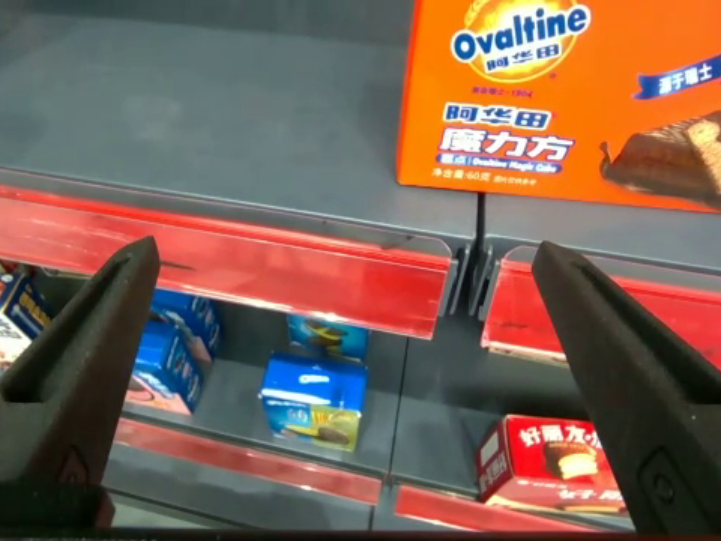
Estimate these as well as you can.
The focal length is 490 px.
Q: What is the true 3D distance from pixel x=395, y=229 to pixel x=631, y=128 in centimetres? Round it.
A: 10
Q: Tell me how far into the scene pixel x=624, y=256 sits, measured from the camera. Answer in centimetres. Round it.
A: 21
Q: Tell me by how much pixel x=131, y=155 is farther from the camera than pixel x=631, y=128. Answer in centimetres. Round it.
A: 5
